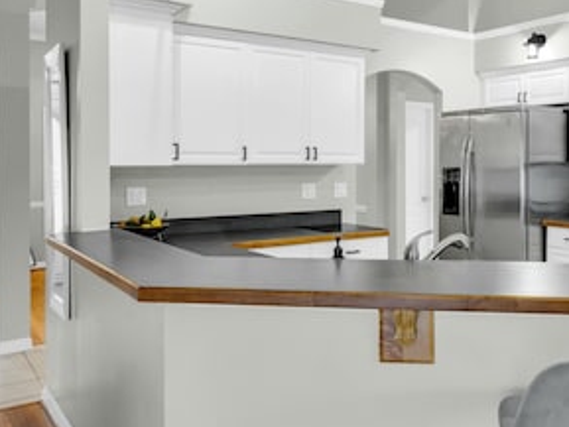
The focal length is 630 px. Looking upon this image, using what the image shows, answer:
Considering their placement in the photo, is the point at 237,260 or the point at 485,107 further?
the point at 485,107

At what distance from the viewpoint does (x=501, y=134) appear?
479 centimetres

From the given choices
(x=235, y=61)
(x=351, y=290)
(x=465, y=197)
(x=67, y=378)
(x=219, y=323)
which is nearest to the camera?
(x=351, y=290)

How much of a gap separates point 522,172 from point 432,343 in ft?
10.7

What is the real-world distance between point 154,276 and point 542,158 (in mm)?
3663

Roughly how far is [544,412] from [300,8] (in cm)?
344

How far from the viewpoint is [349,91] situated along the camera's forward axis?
462cm

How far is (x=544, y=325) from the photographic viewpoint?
5.53 feet

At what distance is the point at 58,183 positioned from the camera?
3.44 meters

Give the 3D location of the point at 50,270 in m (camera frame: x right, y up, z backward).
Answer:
(-1.17, -0.28, -3.55)

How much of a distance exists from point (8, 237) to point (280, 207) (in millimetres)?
1937

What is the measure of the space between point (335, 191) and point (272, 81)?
1.09 m

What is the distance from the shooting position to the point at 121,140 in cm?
357

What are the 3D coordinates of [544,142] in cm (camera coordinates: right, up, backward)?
(204, 55, -469)

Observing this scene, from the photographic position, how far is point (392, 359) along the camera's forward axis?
1805 mm

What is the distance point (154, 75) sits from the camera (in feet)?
12.0

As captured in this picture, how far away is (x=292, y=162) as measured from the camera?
14.5 feet

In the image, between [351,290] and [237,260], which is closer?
[351,290]

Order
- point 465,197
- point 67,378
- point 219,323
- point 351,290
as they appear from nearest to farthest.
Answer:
point 351,290 → point 219,323 → point 67,378 → point 465,197

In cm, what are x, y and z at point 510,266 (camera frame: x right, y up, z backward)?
(70, -16, -188)

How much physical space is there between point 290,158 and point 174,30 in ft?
3.71

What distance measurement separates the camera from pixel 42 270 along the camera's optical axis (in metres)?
6.66

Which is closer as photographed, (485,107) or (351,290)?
(351,290)
